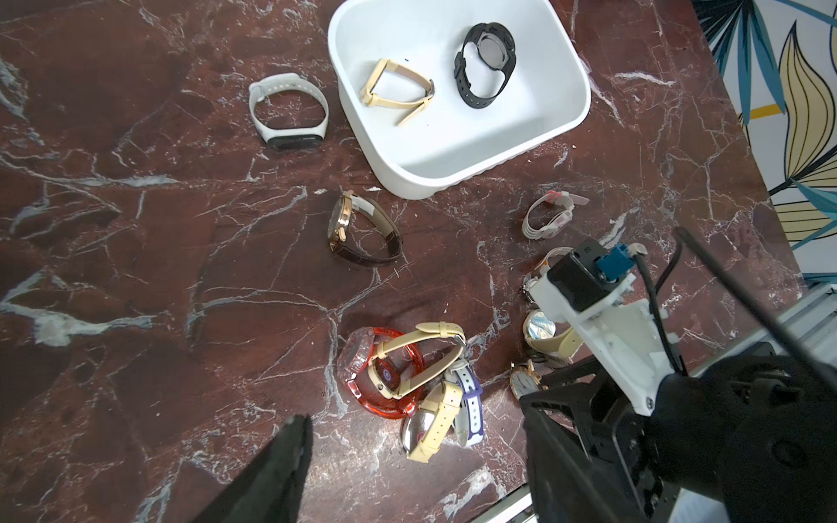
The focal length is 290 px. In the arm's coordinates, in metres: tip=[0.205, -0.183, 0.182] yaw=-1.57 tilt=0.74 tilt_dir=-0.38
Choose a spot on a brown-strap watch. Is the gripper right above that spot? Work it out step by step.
Brown-strap watch: at (362, 234)
Where the gripper would land: (360, 368)
Error right in the image: about 0.002 m
Error up in the image: about 0.108 m
Image right, in the arm's axes = (cos(yaw), sin(yaw)) = (cos(-1.57), sin(-1.57)) = (0.001, -1.000)
Image up, in the arm's axes = (-sin(yaw), cos(yaw)) = (1.000, 0.001)
Move = error right * image right + error up * image up = 0.002 * (0.001, -1.000) + 0.108 * (1.000, 0.001) = (0.108, -0.002) m
Goal = tip + move = (0.205, -0.183) + (0.108, -0.002) = (0.313, -0.185) m
Distance to move = sqrt(0.108^2 + (-0.002)^2) = 0.108 m
Lined up (within 0.02 m)? 0.108 >= 0.02, so no
